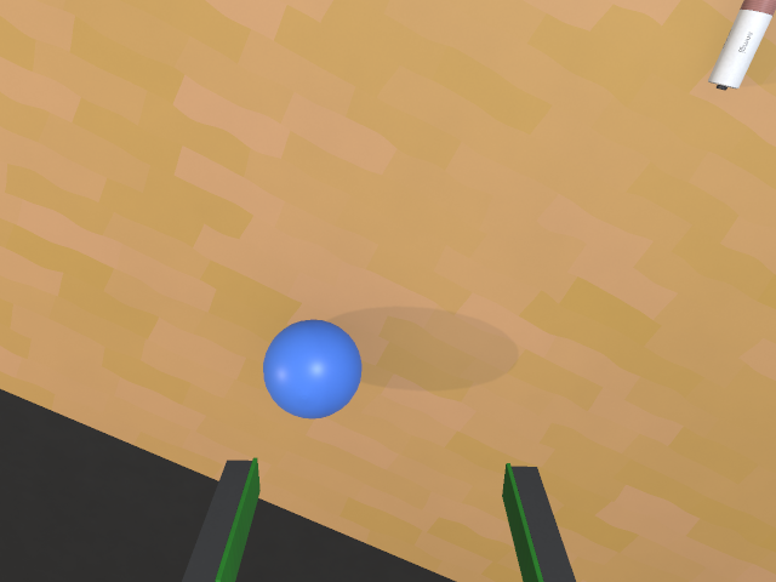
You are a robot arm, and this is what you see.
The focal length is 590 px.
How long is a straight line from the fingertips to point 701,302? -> About 18.2 cm.
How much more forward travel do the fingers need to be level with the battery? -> About 10.8 cm.
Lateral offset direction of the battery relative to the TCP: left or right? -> Right.
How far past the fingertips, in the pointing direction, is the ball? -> About 8.7 cm.
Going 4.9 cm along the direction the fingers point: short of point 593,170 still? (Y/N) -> Y.
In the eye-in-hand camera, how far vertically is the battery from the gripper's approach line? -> 9.8 cm up.
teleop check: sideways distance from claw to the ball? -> 2.8 cm left.
